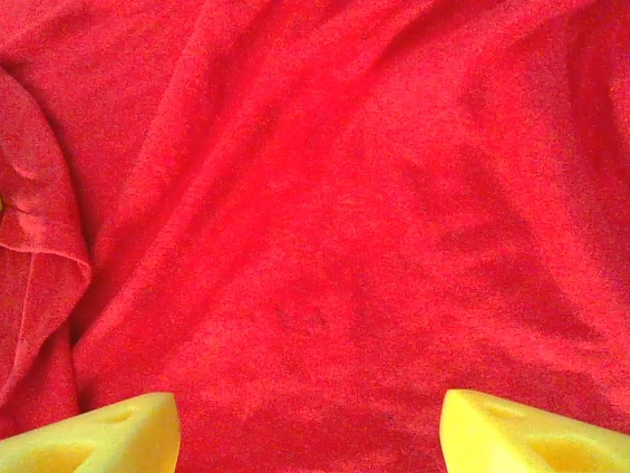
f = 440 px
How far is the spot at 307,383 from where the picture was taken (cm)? ~18.2 centimeters
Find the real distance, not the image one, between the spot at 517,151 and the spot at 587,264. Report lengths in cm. ~4.8 centimeters
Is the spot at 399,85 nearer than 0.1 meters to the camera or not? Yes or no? no
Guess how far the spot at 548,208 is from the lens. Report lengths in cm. ~16.1 centimeters
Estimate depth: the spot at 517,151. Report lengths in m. ~0.169 meters
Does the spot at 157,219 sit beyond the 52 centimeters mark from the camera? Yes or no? no
